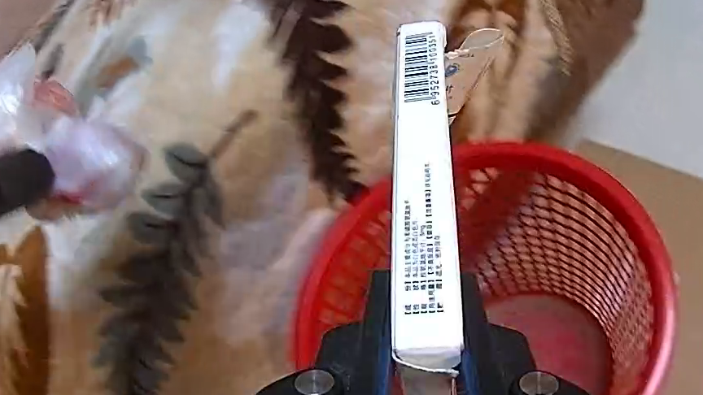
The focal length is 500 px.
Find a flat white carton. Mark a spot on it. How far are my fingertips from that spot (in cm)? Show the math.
Where the fingertips would meet: at (421, 294), depth ≈ 12.9 cm
Flat white carton: at (426, 189), depth ≈ 11.6 cm
Ahead = object depth - fingertip depth = 11.6 - 12.9 = -1.3 cm
Right of the fingertips ≈ 0.1 cm
Down from the fingertips ≈ -2.9 cm
Total distance = √(ahead² + right² + down²) = √((-1.3)² + 0.1² + (-2.9)²) = 3.2 cm
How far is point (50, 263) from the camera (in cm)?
23.6
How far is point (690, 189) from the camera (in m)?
0.418
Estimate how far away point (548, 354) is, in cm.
38.3
